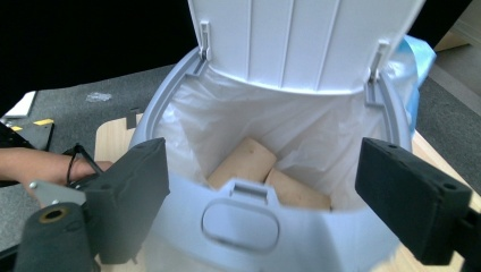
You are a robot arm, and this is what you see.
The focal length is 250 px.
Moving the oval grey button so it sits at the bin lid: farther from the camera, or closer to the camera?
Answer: farther
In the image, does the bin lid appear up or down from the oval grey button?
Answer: up
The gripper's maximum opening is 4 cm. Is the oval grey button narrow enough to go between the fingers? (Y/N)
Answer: Y
